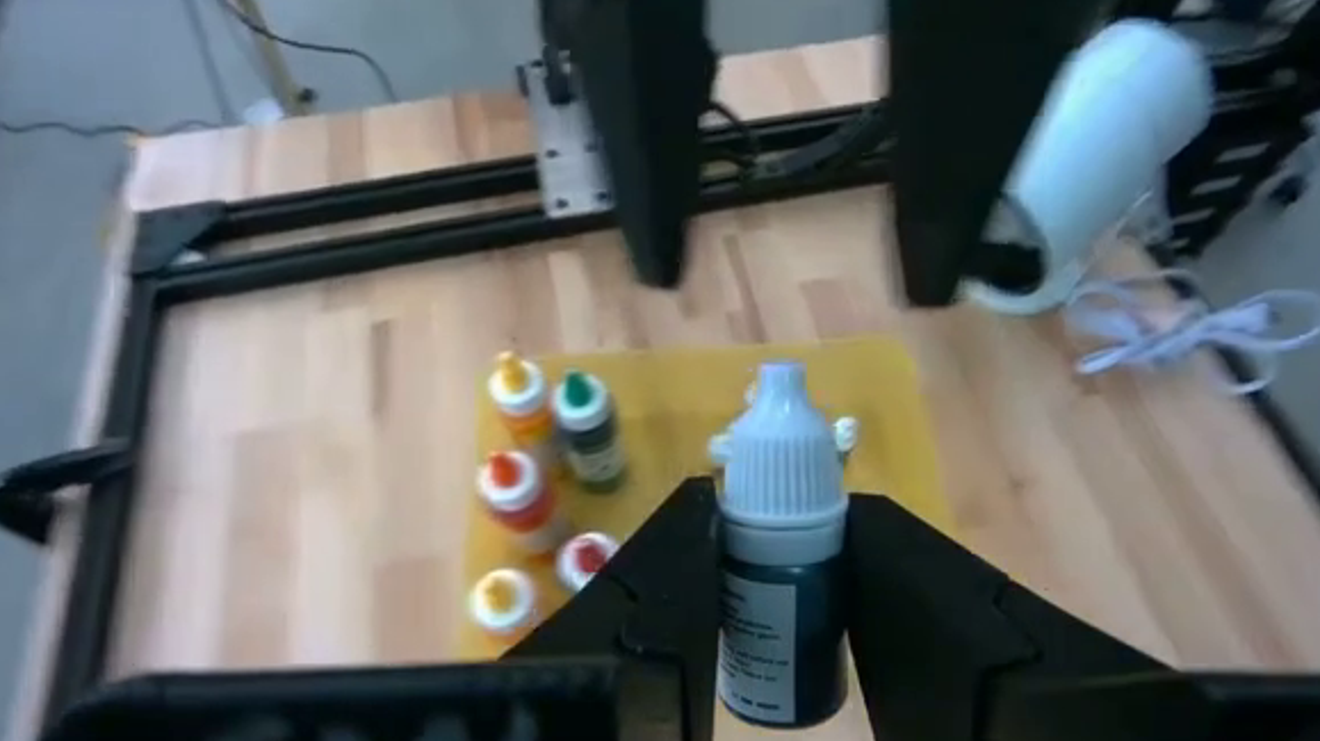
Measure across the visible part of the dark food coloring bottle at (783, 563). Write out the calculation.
Physical span ≈ 4.7 cm
Edges: (783, 363), (783, 726)
Span in pixels = 726 - 363 = 363 px
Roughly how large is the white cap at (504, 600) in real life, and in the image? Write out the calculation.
Physical span ≈ 3.0 cm
Edges: (468, 600), (536, 600)
Span in pixels = 536 - 468 = 68 px
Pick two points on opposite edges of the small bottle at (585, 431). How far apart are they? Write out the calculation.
Physical span ≈ 3.0 cm
Edges: (561, 437), (617, 425)
Span in pixels = √((617 - 561)² + (437 - 425)²) = 57 px
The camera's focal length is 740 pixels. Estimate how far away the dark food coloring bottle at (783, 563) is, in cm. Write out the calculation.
Distance = focal length × physical span / span in pixels = 740 × 4.7 / 363 = 9.6 cm
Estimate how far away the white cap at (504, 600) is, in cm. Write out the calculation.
Distance = focal length × physical span / span in pixels = 740 × 3.0 / 68 = 32.6 cm
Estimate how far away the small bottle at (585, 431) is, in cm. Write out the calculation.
Distance = focal length × physical span / span in pixels = 740 × 3.0 / 57 = 38.9 cm
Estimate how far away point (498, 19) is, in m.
2.013
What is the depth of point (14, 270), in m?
1.593
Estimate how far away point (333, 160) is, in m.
0.587
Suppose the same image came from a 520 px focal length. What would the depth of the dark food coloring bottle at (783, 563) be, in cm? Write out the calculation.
Distance = focal length × physical span / span in pixels = 520 × 4.7 / 363 = 6.7 cm
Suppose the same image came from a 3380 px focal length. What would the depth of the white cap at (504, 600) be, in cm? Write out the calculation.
Distance = focal length × physical span / span in pixels = 3380 × 3.0 / 68 = 149.1 cm
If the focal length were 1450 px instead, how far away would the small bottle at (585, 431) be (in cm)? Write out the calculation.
Distance = focal length × physical span / span in pixels = 1450 × 3.0 / 57 = 76.3 cm
